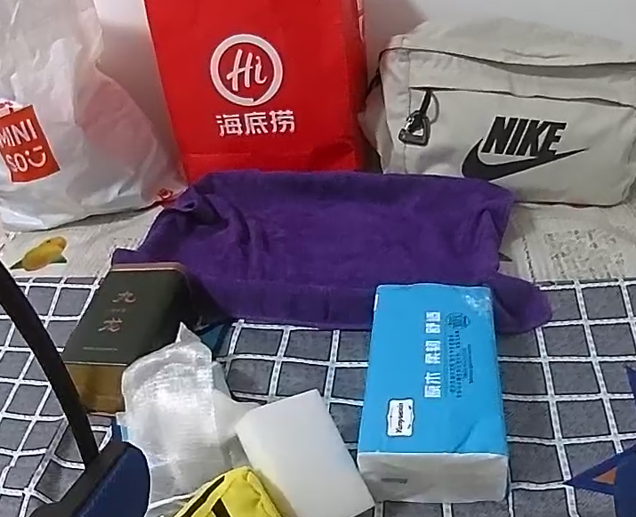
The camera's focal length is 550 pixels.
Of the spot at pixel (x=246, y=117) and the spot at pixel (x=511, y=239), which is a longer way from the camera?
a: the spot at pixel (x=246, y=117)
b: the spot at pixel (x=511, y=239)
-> a: the spot at pixel (x=246, y=117)
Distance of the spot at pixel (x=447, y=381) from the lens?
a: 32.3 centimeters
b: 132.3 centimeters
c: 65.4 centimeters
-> a: 32.3 centimeters
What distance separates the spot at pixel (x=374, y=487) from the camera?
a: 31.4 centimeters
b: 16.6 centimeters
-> a: 31.4 centimeters
